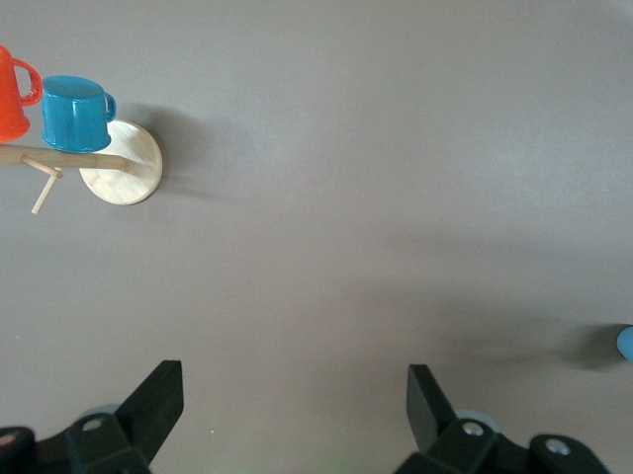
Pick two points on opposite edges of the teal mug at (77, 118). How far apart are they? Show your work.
True size ≈ 8.7 cm
Opposite edges: (74, 152), (81, 78)
Apparent size = √((81 − 74)² + (152 − 78)²) = 74 px
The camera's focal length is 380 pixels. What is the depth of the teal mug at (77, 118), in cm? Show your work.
Depth = focal length × true size ÷ apparent size = 380 × 8.7 ÷ 74 = 44.7 cm
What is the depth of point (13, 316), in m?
0.65
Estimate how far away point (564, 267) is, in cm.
60.0
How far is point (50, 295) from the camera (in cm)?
64.1
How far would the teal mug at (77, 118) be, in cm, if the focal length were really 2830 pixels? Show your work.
Depth = focal length × true size ÷ apparent size = 2830 × 8.7 ÷ 74 = 332.7 cm
